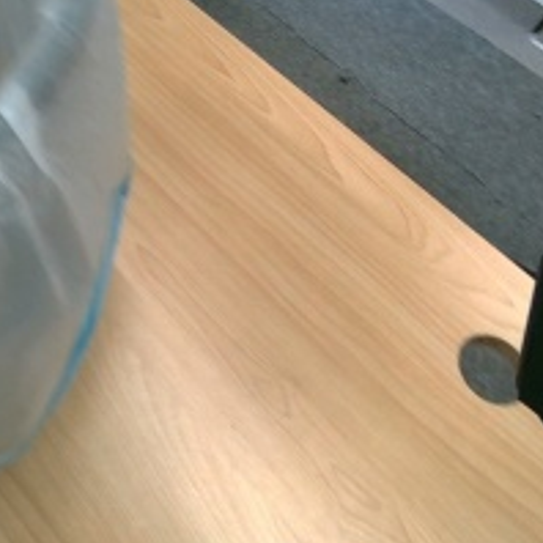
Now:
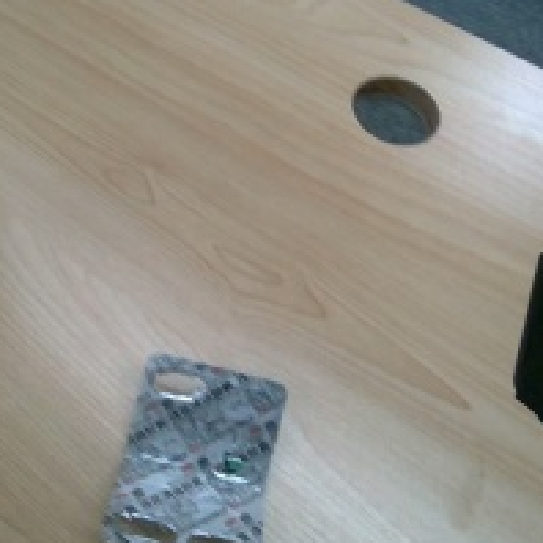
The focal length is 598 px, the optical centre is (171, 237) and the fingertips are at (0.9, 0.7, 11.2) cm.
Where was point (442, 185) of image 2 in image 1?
[523, 448]
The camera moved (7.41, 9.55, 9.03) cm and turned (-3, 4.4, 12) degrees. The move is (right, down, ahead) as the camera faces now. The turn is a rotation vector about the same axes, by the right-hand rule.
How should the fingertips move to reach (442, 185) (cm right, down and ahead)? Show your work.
Match in image 1: (523, 448)
Lens distortion: small
Corrected for the turn = (523, 448) rotated by (3, -4.4, -12) degrees = (490, 337)
Disparity in y = 337 - 185 = 152 px
Pixels from centre = 337 - 237 = 100 px
Depth = (focal length * move down - pixels from centre * move ahead) / disparity = (598 * 9.55 - 100 * 9.03) / 152 = (5710.9 - 903) / 152 = 4807.9 / 152 = 31.6 cm
Right of the camera = (x - centre x) * depth / focal length = (442 - 171) * 31.6 / 598 = 14.3 cm
Down from the camera = (y - centre y) * depth / focal length = (185 - 237) * 31.6 / 598 = -2.7 cm
Offset = (right, down, depth) - fingertips = (14.3, -2.7, 31.6) - (0.9, 0.7, 11.2) = (13.4, -3.4, 20.4) cm
Between the fingers? no
